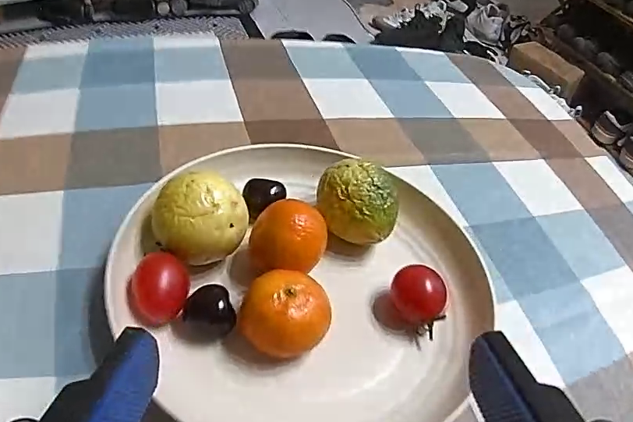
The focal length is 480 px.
Which edge should a side-to-side scan start from, left or right, if the green-and-yellow fruit near <358, 201> is meant to come after the yellow fruit near <199, 217>?
=> Left.
If the yellow fruit near <199, 217> and the green-and-yellow fruit near <358, 201> were both pushed leftward across the camera's view, which of the yellow fruit near <199, 217> or the green-and-yellow fruit near <358, 201> would be in the lead?
=> The yellow fruit.
